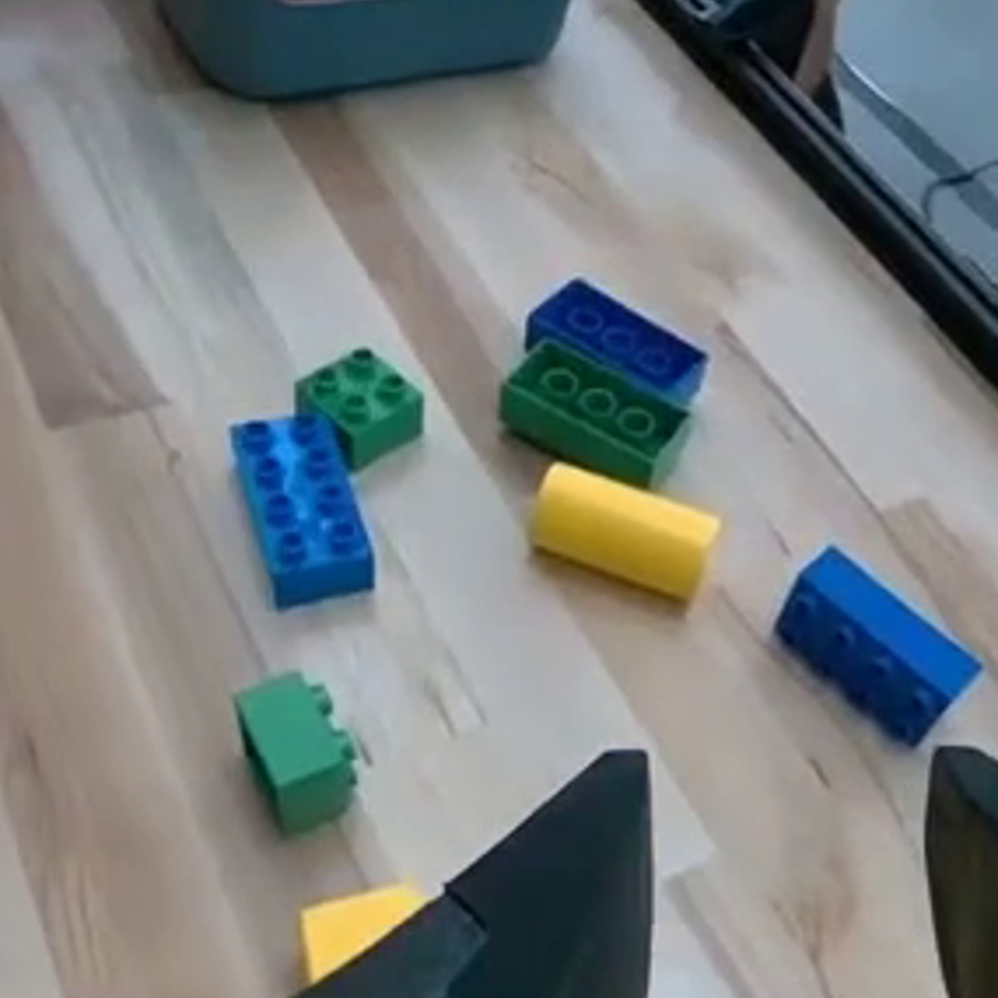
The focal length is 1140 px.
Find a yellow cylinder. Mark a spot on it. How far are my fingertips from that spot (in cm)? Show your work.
Where the fingertips would meet: pixel (781, 803), depth ≈ 10.9 cm
Yellow cylinder: pixel (618, 527), depth ≈ 37.9 cm
Forward = object depth - fingertip depth = 37.9 - 10.9 = 27.0 cm
Right of the fingertips ≈ -2.8 cm
Down from the fingertips ≈ -4.6 cm
Straight-line distance = sqrt(forward^2 + right^2 + down^2) = sqrt(27.0^2 + (-2.8)^2 + (-4.6)^2) = 27.5 cm
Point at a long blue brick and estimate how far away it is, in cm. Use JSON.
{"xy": [299, 509], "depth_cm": 36.3}
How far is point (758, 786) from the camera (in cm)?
36.1
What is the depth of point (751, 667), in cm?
38.6
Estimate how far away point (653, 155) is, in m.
0.549
